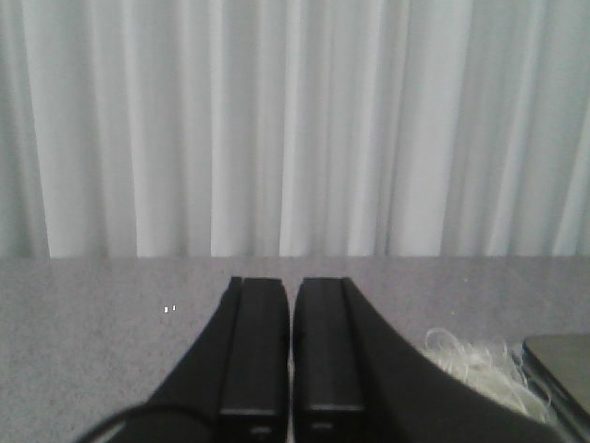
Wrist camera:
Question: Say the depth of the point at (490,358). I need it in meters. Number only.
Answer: 0.440

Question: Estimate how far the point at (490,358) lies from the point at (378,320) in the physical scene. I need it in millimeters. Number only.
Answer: 399

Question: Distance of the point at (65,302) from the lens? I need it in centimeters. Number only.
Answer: 69.5

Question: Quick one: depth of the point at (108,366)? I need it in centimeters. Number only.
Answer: 56.5

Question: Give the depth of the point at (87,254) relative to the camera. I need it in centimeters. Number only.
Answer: 84.5

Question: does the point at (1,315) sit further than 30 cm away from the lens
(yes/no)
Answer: Yes.

